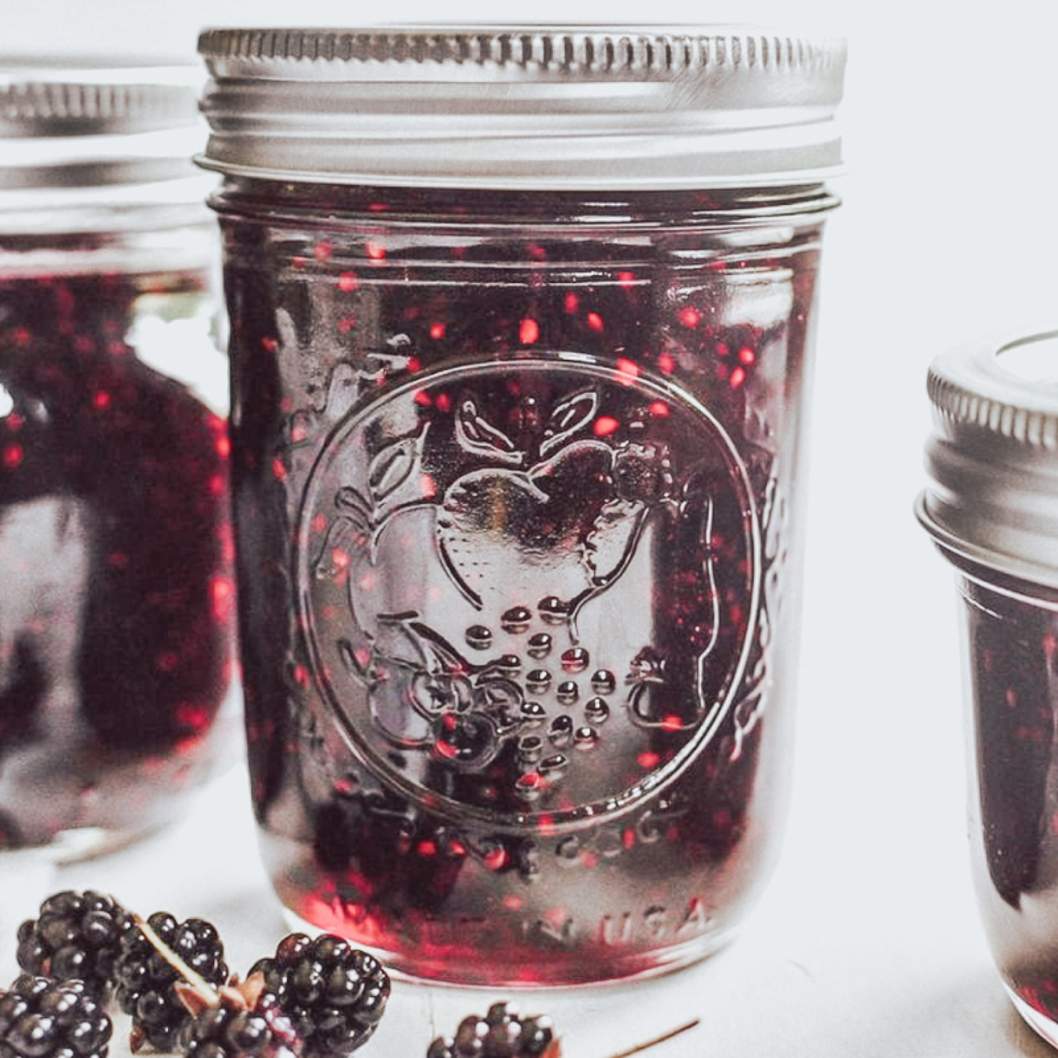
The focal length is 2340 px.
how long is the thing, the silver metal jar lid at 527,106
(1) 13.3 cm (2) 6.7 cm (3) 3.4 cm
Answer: 2
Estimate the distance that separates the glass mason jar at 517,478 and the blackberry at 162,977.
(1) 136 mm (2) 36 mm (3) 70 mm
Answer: 3
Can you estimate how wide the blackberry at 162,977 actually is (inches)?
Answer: 0.6 in.
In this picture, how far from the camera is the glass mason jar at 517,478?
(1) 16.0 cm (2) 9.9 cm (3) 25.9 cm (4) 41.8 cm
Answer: 3
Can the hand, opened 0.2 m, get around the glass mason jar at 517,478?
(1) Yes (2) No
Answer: 1
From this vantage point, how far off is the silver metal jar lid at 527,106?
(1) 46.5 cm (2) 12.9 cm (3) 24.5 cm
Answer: 3
